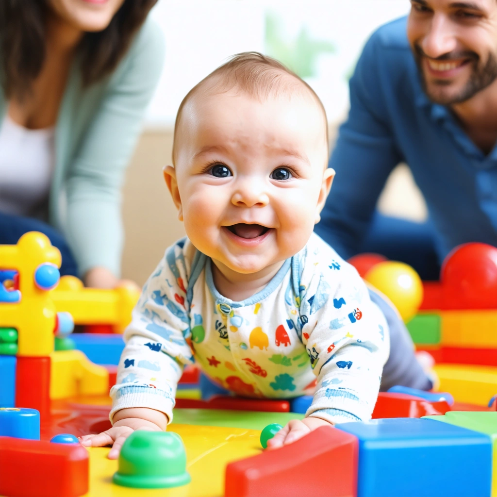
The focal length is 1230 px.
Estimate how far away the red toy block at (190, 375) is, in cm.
123.5
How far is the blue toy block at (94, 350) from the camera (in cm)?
123.7
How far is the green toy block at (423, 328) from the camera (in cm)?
127.6
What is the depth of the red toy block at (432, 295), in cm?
127.9
